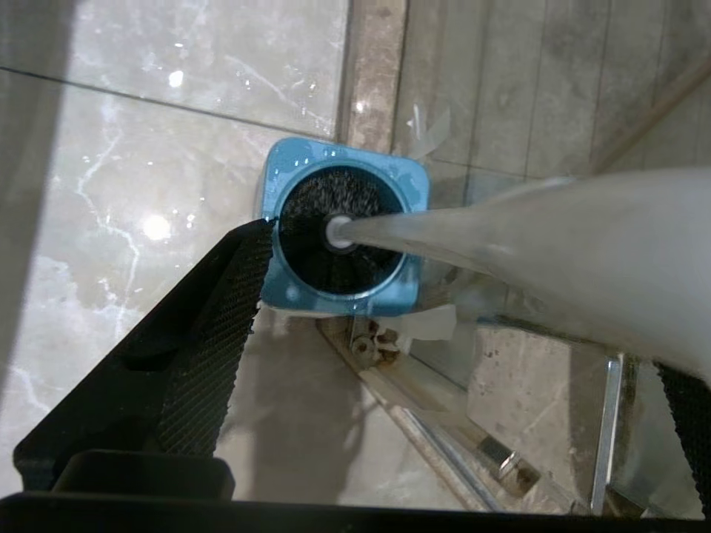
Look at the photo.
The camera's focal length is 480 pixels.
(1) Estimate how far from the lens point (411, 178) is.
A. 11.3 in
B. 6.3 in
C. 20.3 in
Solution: A. 11.3 in
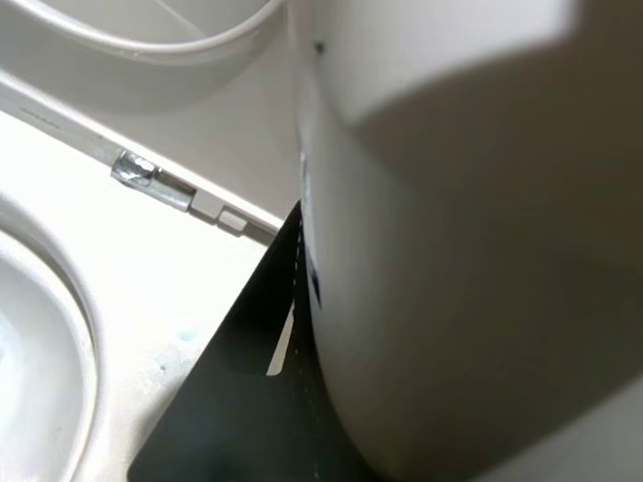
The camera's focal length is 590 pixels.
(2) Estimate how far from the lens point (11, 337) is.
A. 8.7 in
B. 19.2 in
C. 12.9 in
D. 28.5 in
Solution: B. 19.2 in
